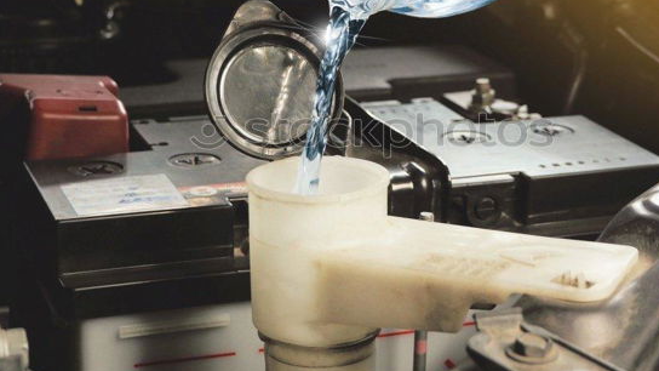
<question>Give the depth of the car battery at (155,273) relative to the camera. Use metres.</question>
<answer>0.696m</answer>
<question>Please report the distance between the lens and the battery label sticker at (124,195). Use metres.</question>
<answer>0.715m</answer>
<question>Give me the range from the camera to the spot at pixel (101,52). Use metres.</question>
<answer>0.928m</answer>
<question>Which of the spot at pixel (623,45) and the spot at pixel (101,107) is at the greater distance from the camera?</question>
<answer>the spot at pixel (623,45)</answer>
<question>So how far is the car battery at (155,273) from the battery label sticker at (124,195)? Use metres.</question>
<answer>0.039m</answer>
<question>Please tell me the depth of the spot at pixel (115,232) as seen from the camera. Use metres.</question>
<answer>0.692m</answer>
<question>Determine the distance from the spot at pixel (101,107) to the spot at pixel (101,52). Use metres.</question>
<answer>0.161m</answer>
